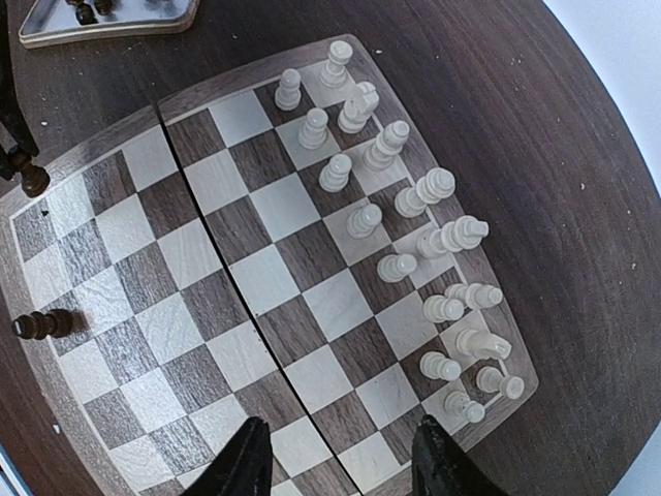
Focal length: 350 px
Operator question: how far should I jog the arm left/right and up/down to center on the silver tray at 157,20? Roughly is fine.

Getting the TCP in line with the silver tray at 157,20 takes 14 centimetres to the left and 16 centimetres up.

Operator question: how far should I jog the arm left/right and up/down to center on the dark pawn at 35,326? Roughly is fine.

Getting the TCP in line with the dark pawn at 35,326 takes 15 centimetres to the left and 0 centimetres up.

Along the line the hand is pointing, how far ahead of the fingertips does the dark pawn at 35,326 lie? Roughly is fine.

In the gripper's forward direction, the gap from the tips to the dark pawn at 35,326 measures 4 centimetres.

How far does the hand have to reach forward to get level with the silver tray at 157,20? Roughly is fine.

Looking down the gripper's axis, the fingertips are behind the silver tray at 157,20 by 20 centimetres.

